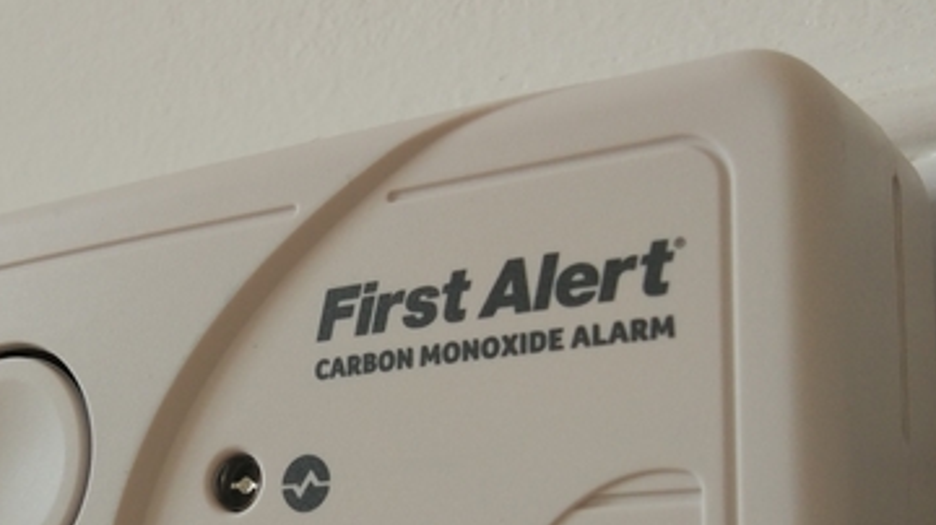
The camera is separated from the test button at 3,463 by 9.0 inches.
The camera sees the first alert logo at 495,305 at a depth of 7.8 inches.
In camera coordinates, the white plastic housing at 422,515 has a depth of 7.8 inches.
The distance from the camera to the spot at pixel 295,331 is 8.3 inches.
